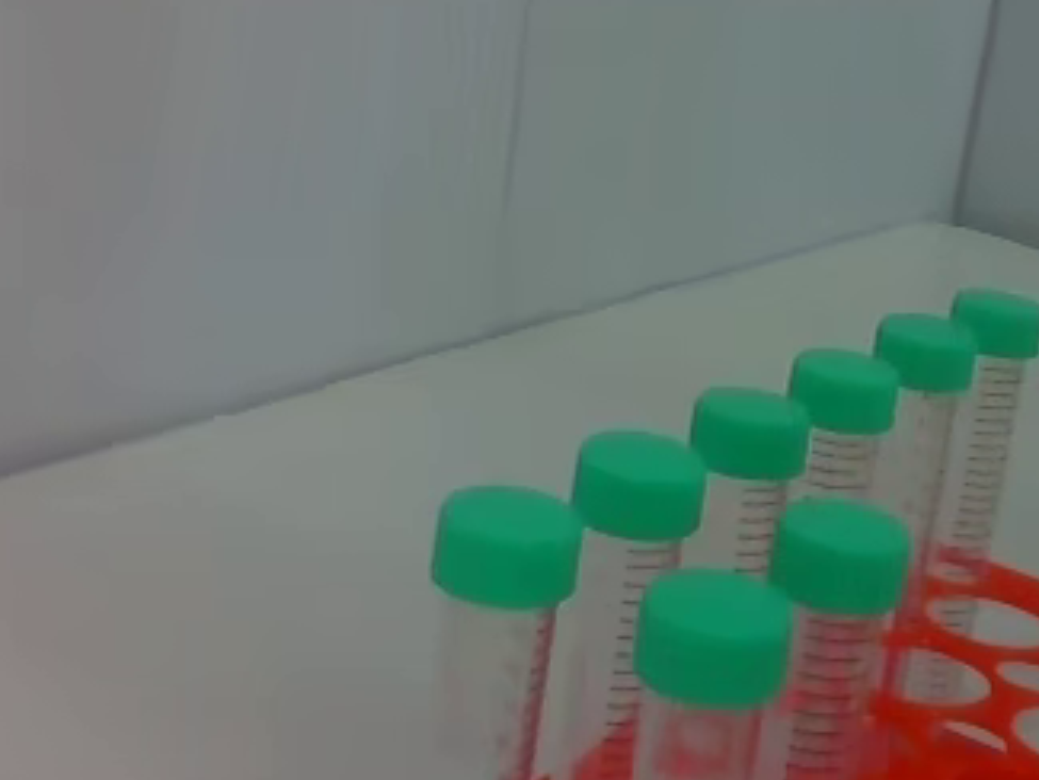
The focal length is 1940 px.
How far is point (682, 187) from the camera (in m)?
0.80
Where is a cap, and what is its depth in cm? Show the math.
Pixel: (503, 554)
Endpoints: (435, 538), (577, 556)
Span in pixels = sqrt((577 - 435)^2 + (556 - 538)^2) = 143 px
Actual span: about 2.1 cm
Depth = focal length * actual span / span in pixels = 1940 * 2.1 / 143 = 28.5 cm
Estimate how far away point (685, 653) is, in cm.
25.9
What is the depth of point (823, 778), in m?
0.31
